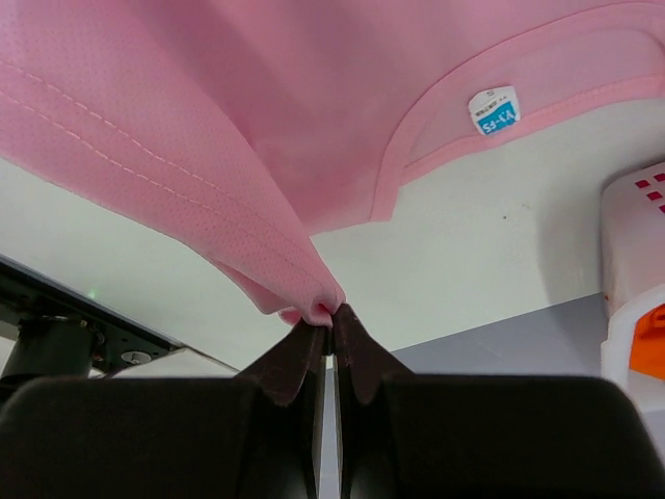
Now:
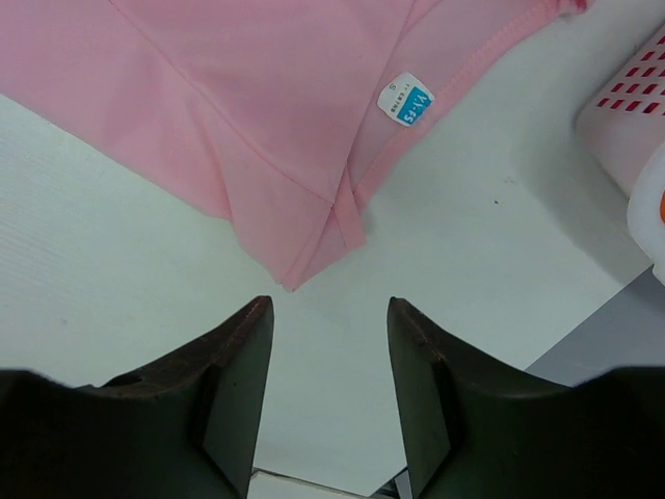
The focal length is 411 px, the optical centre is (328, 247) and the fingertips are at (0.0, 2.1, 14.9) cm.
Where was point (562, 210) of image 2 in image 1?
[548, 243]
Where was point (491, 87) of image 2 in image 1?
[569, 129]
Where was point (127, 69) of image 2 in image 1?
out of view
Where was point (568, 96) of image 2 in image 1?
[618, 160]
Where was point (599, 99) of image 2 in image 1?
[639, 177]
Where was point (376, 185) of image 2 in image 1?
[426, 171]
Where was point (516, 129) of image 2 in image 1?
[561, 170]
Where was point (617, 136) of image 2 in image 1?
[640, 227]
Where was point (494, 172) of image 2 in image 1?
[520, 195]
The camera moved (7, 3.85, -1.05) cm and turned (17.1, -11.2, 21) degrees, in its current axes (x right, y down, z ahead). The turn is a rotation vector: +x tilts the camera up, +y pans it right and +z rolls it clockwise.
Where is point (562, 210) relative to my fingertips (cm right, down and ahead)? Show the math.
Match in image 1: (548, 243)
Lens distortion: small
Without the rotation = (548, 243) rotated by (-17.1, 11.2, -21) degrees = (672, 265)
Parallax in x = 672 - 562 = 110 px
Pixels from centre = 672 - 328 = 344 px
Depth = (focal length × move right - pixels from centre × move ahead) / parallax = (411 × 7 - 344 × (-1.05)) / 110 = (2877 - (-361.2)) / 110 = 3238.2 / 110 = 29.4 cm
Right of the camera ≈ 16.9 cm
Down from the camera ≈ -2.7 cm
Offset = (right, down, depth) - fingertips = (16.9, -2.7, 29.4) - (0.0, 2.1, 14.9) = (16.9, -4.8, 14.5) cm
Between the fingers? no
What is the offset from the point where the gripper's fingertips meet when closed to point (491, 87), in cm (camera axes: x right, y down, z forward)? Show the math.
Match in image 1: (569, 129)
Lens distortion: small
Without the rotation = (569, 129) rotated by (-17.1, 11.2, -21) degrees = (624, 149)
Parallax in x = 624 - 491 = 133 px
Pixels from centre = 624 - 328 = 296 px
Depth = (focal length × move right - pixels from centre × move ahead) / parallax = (411 × 7 - 296 × (-1.05)) / 133 = (2877 - (-310.8)) / 133 = 3187.8 / 133 = 24.0 cm
Right of the camera = (x - centre x) × depth / focal length = (491 - 328) × 24.0 / 411 = 9.5 cm
Down from the camera = (y - centre y) × depth / focal length = (87 - 247) × 24.0 / 411 = -9.3 cm
Offset = (right, down, depth) - fingertips = (9.5, -9.3, 24.0) - (0.0, 2.1, 14.9) = (9.5, -11.4, 9.1) cm
Between the fingers? no
